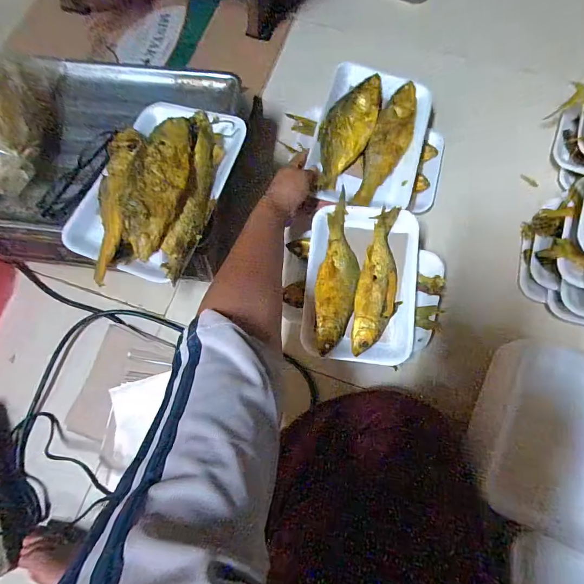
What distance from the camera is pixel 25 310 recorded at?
0.547 metres

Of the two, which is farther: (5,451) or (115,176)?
(5,451)

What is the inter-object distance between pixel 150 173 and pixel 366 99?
12.84 inches

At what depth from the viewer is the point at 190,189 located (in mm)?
396

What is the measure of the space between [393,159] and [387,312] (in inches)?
8.76

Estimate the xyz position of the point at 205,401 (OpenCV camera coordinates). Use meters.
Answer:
(-0.052, 0.066, 0.222)

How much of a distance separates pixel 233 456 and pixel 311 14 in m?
0.733

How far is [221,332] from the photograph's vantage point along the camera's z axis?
26.9 cm

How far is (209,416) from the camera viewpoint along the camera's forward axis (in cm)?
21.2

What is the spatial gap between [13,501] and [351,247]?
53.5 cm

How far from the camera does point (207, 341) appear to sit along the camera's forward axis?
0.266 m

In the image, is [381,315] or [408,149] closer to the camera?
[381,315]

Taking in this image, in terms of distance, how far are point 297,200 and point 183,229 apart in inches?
5.46

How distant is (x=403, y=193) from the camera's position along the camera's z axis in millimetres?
500

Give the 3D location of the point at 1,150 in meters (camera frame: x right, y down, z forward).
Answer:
(-0.323, -0.158, 0.411)

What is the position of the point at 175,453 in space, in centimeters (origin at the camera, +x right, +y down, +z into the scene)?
(-6.0, 8.3, 18.9)

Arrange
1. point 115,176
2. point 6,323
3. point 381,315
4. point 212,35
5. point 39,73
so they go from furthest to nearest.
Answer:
point 212,35 → point 6,323 → point 39,73 → point 381,315 → point 115,176

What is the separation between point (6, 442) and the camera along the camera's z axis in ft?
1.633

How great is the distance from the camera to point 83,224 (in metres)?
0.423

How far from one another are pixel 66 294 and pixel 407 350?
484mm

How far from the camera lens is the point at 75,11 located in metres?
0.671

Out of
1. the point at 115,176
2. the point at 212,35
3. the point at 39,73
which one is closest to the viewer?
the point at 115,176
